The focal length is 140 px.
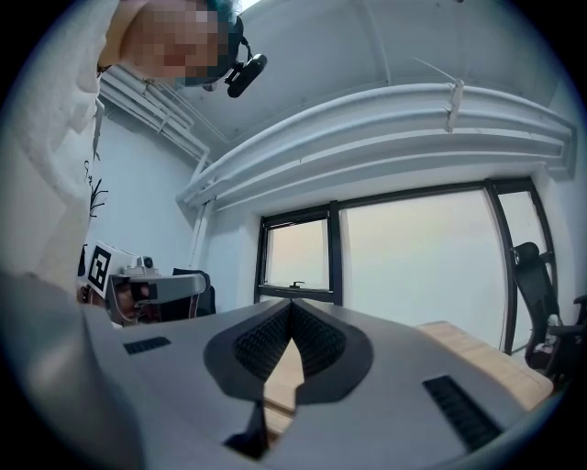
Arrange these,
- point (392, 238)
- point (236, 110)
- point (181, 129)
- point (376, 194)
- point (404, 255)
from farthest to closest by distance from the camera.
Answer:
point (236, 110)
point (181, 129)
point (376, 194)
point (392, 238)
point (404, 255)

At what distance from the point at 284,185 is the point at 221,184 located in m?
0.716

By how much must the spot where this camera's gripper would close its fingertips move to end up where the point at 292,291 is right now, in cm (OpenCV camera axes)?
(-0.6, 55.6, 120.2)

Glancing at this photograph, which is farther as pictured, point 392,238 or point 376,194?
point 376,194

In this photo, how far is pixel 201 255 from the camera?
172.2 cm

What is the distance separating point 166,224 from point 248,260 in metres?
1.342

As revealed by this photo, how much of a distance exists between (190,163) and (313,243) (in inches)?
93.13

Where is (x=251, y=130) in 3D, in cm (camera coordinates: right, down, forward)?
(-63.5, -152.4, 178.2)

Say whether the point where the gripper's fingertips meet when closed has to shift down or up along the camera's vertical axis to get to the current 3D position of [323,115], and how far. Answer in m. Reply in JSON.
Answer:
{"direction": "up", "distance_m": 0.767}

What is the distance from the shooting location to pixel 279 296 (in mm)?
1360

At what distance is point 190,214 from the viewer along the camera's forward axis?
6.157ft

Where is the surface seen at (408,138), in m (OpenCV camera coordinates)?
(0.895, -0.720, 0.759)

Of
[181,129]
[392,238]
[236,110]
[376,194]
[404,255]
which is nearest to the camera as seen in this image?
[404,255]

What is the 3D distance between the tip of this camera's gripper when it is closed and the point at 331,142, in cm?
108.2

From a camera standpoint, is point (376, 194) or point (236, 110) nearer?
point (376, 194)

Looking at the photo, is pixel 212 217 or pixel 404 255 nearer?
pixel 404 255

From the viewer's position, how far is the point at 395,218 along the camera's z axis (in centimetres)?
107.5

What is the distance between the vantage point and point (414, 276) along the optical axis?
0.874 metres

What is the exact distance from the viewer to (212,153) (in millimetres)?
2035

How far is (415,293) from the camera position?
2.739 feet

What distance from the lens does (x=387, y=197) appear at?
43.80 inches

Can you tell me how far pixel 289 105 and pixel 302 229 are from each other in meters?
1.785

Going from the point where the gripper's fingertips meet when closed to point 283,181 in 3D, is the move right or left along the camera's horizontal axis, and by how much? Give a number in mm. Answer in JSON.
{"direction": "left", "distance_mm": 93}

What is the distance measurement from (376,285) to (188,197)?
261.7 centimetres

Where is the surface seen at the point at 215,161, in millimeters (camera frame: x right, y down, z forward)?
(-1368, -1216, 2065)

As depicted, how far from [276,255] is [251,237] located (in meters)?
0.360

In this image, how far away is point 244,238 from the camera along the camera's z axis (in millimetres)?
1466
